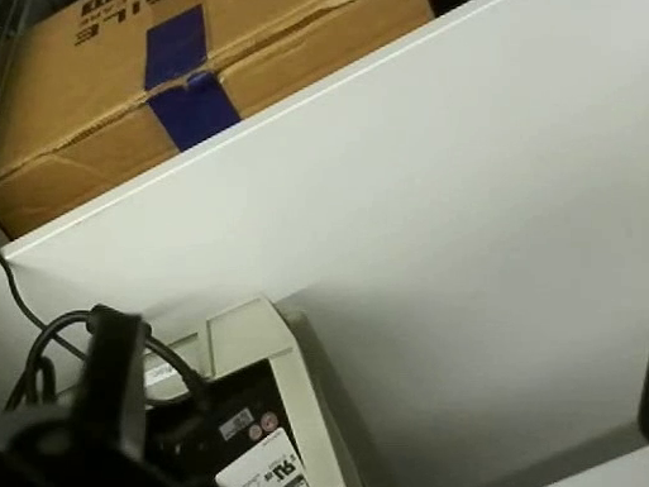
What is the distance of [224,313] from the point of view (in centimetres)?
53.2

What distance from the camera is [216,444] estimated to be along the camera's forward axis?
475 millimetres

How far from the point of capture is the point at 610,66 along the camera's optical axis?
1.744ft

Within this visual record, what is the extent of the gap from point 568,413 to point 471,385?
78 mm

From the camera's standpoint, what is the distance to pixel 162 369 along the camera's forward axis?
20.21 inches

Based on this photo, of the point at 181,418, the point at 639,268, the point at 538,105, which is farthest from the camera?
the point at 639,268

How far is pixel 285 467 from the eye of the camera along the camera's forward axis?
19.01 inches

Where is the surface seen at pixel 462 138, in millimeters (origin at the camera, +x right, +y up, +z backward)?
(77, 59, -541)

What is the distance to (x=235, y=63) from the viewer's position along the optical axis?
0.612 meters

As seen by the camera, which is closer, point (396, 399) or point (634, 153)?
point (634, 153)

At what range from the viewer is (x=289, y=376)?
48.3 cm

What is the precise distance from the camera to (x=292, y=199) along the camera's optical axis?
544 mm

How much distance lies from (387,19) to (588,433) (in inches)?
12.52

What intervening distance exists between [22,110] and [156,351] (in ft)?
1.006

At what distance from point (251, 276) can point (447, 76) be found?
162 mm

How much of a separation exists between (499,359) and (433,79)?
203 mm

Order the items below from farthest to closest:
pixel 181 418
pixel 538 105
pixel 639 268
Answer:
pixel 639 268, pixel 538 105, pixel 181 418

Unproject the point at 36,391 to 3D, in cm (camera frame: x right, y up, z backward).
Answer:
(-16.0, -8.2, -49.8)

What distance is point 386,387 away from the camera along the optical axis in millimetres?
622

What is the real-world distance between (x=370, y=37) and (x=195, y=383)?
10.33 inches

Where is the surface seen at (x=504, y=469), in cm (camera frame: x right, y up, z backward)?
(12.8, -16.3, -67.5)

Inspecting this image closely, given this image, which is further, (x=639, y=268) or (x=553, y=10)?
(x=639, y=268)

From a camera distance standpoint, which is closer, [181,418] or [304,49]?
[181,418]
